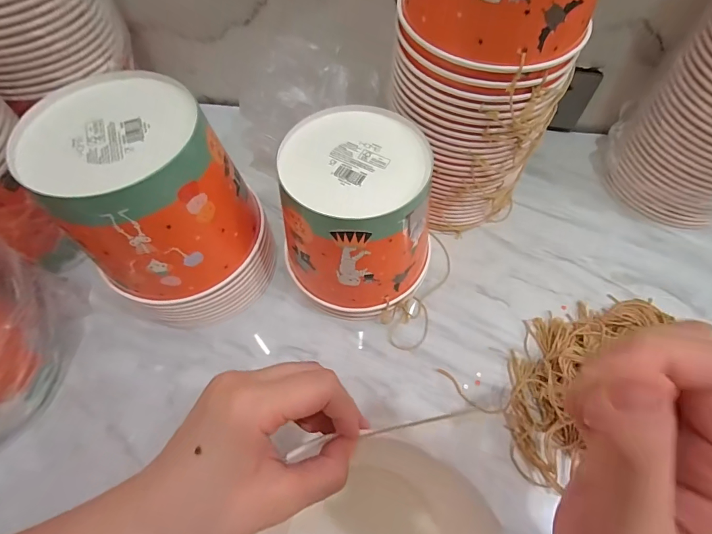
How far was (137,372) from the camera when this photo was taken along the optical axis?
39.6cm

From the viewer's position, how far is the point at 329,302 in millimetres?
398

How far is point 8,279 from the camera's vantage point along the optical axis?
319mm

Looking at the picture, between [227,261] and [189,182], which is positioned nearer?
[189,182]

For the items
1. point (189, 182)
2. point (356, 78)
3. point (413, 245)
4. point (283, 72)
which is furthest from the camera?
point (356, 78)

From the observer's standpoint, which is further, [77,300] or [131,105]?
[77,300]

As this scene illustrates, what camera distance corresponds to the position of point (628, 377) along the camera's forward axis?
0.387 feet

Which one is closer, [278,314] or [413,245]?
[413,245]

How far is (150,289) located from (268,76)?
250mm

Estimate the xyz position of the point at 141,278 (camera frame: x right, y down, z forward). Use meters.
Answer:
(-0.182, 0.010, 0.332)

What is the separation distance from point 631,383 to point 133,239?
0.309 metres

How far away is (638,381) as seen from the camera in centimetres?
11.7

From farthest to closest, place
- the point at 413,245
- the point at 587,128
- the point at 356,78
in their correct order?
the point at 587,128 → the point at 356,78 → the point at 413,245

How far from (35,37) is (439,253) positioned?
462 mm

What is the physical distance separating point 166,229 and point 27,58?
256 mm

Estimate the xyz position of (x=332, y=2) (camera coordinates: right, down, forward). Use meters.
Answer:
(-0.027, -0.313, 0.445)

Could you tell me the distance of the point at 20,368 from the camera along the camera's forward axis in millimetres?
342

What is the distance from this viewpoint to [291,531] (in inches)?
12.85

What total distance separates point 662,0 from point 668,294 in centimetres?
32.9

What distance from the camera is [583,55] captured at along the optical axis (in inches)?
18.38

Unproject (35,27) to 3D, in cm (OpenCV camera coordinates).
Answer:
(-30.3, -22.6, 36.7)

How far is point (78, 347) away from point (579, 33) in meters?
0.546

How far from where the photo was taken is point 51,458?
359mm
